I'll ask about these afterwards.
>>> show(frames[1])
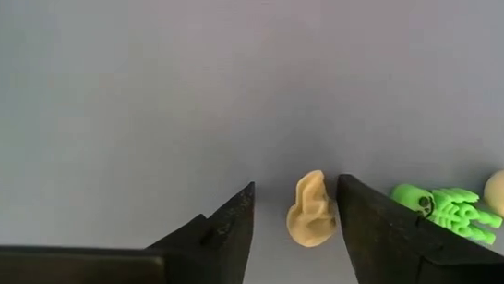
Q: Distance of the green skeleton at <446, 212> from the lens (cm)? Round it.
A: Roughly 9 centimetres.
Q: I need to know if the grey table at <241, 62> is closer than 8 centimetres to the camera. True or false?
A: False
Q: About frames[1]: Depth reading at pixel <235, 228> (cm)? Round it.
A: It's roughly 7 centimetres from the lens.
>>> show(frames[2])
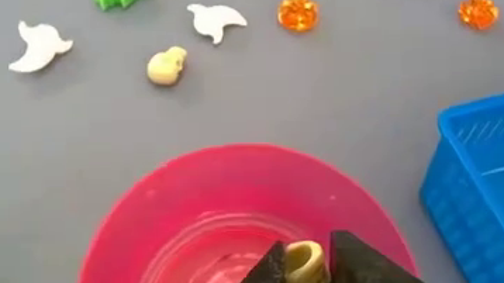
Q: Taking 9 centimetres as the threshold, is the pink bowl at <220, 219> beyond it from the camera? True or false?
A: True
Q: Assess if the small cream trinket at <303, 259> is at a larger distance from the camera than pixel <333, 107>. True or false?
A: False
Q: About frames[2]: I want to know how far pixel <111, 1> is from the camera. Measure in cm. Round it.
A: Somewhere near 27 centimetres.
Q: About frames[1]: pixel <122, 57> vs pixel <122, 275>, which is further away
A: I'd go with pixel <122, 57>.
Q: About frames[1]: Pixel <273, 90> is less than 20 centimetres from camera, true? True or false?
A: True
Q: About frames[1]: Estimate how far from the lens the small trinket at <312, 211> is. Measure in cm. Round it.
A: The camera is 10 centimetres from the small trinket at <312, 211>.
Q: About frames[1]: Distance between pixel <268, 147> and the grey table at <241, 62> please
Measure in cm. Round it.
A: Best guess: 3 centimetres.
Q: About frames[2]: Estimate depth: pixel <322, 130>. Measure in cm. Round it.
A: I'd estimate 25 centimetres.
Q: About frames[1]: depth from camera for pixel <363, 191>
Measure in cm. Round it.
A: The depth is 9 centimetres.
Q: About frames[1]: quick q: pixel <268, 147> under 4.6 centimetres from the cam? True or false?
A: False
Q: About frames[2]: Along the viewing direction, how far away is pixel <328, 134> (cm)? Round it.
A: I'd say 24 centimetres.
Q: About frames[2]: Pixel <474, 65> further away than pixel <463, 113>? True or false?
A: True
